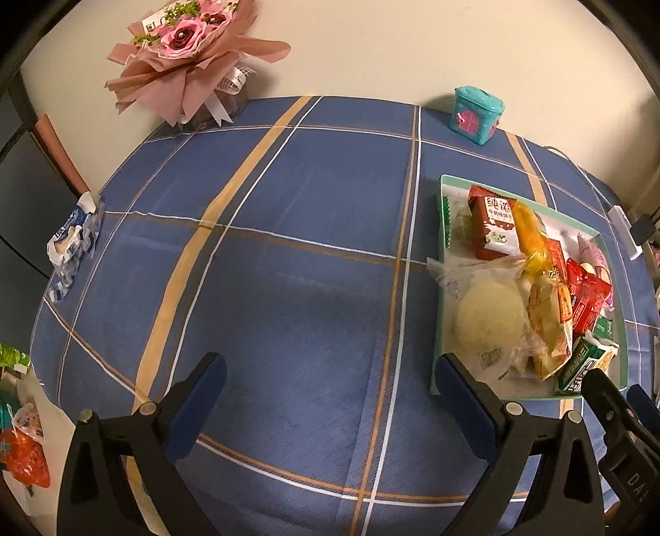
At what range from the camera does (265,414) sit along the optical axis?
179 millimetres

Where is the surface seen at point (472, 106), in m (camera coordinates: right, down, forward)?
(0.226, -0.278, 0.278)

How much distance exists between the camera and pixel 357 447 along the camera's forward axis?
6.45 inches

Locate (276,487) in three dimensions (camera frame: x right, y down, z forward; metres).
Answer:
(-0.042, 0.162, 0.150)

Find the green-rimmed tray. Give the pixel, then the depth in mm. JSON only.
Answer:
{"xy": [440, 194], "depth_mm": 242}

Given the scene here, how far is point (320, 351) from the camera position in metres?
0.20

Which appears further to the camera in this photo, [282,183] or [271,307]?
[282,183]

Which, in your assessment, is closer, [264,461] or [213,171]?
[264,461]

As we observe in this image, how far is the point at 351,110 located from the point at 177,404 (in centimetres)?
47.9

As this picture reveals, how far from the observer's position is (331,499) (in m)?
0.14

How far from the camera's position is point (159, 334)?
21.4 centimetres

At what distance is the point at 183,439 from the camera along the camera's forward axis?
0.06 m

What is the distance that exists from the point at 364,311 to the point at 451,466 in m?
0.16

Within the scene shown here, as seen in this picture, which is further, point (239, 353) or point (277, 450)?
point (239, 353)

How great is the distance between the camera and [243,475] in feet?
0.51

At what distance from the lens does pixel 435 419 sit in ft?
0.55

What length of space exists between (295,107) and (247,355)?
1.471ft

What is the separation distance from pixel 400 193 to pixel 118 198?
0.49 meters
